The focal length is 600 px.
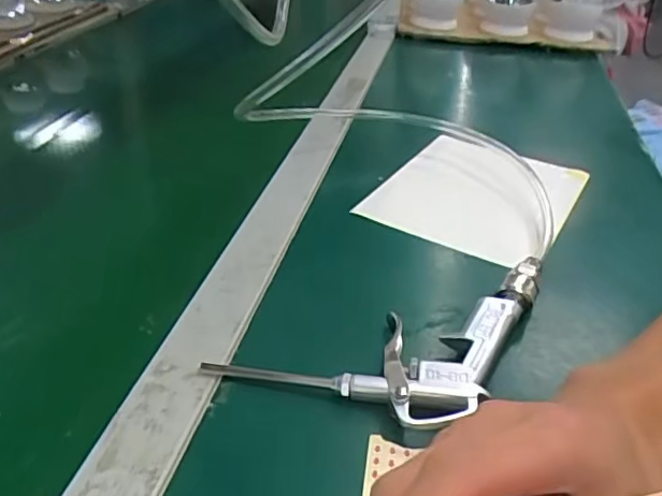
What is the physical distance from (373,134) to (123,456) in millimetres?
385

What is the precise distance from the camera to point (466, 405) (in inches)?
11.63

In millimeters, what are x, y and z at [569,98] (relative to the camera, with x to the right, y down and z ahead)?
(355, -224, 895)

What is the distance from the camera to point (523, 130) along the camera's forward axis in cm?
92.1

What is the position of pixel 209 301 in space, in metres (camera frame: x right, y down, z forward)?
(-0.076, 0.033, 0.373)

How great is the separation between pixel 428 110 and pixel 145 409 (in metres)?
0.74

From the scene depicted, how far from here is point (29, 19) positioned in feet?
2.79

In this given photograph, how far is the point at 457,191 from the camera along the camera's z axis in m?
0.53

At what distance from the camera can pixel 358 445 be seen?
292 mm

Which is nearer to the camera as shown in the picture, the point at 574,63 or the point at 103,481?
the point at 103,481

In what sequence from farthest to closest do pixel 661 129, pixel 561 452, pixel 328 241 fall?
pixel 661 129 > pixel 328 241 > pixel 561 452

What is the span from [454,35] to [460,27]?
0.65 inches

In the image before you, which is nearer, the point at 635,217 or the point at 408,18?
the point at 635,217

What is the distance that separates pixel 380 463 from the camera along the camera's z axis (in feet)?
0.92

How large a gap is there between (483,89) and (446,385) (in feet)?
2.27

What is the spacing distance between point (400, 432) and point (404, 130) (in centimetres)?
34.0

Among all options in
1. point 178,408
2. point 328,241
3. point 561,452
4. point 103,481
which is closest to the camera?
point 561,452

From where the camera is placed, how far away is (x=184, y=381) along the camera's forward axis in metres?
0.32

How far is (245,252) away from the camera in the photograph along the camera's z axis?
414 millimetres

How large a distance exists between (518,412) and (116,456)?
182 millimetres

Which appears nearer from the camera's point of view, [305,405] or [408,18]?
[305,405]

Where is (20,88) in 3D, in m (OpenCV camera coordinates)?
(-0.419, -0.215, 0.810)

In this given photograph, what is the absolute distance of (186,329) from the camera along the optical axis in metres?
0.35
